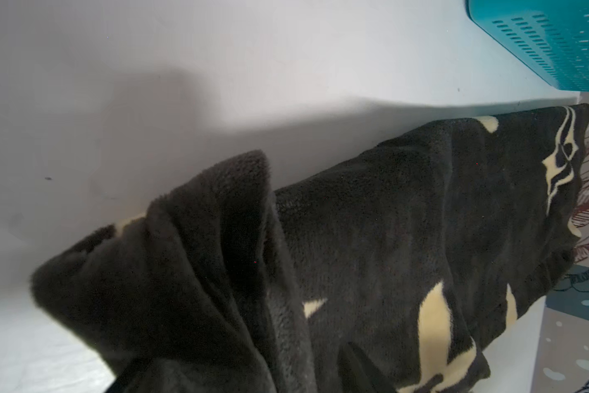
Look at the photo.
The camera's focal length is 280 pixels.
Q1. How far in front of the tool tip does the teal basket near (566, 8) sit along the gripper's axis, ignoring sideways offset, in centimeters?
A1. ~17.7cm.

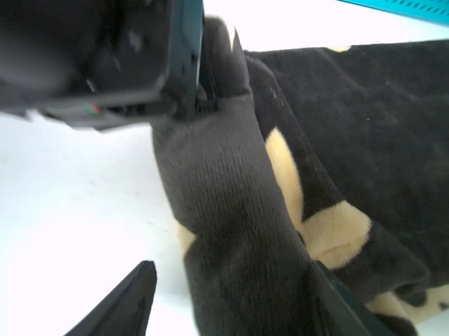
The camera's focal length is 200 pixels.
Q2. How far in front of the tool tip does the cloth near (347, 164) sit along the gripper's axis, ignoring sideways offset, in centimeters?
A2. ~9.5cm.

